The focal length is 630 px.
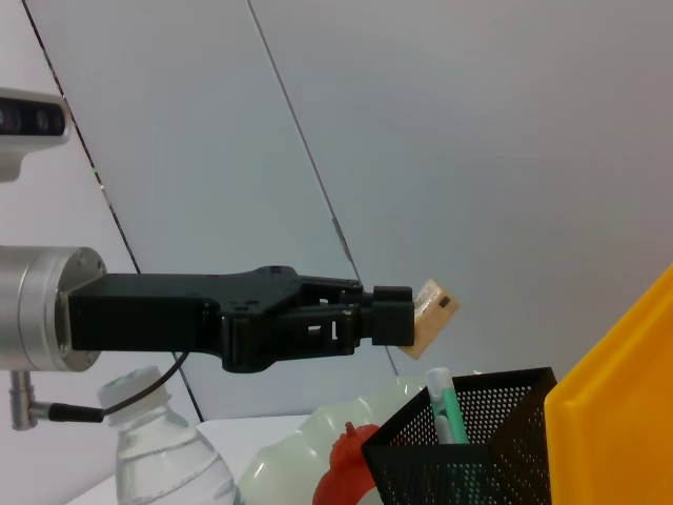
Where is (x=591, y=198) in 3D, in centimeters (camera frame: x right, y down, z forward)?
(18.7, -4.2, 48.3)

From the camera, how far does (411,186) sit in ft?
1.91

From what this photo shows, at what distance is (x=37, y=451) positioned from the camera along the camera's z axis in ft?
2.68

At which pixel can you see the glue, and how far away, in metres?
(447, 404), 0.338 metres

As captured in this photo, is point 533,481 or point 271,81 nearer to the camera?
point 533,481

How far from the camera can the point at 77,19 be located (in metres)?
0.84

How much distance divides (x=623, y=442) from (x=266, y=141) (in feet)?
1.66

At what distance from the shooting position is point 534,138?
49.6cm

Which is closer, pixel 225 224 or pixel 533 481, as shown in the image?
pixel 533 481

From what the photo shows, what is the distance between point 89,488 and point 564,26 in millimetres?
783

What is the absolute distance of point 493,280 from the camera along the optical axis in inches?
22.01

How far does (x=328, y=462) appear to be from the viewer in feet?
1.74

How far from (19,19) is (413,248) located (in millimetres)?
684

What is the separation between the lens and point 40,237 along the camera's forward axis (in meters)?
0.87

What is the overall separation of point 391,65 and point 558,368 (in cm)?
29.8

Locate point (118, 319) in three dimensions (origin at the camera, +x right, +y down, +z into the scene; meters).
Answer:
(-0.101, 0.029, 0.288)

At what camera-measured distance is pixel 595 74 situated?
1.488 ft

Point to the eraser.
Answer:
(431, 317)

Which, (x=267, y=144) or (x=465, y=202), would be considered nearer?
(x=465, y=202)
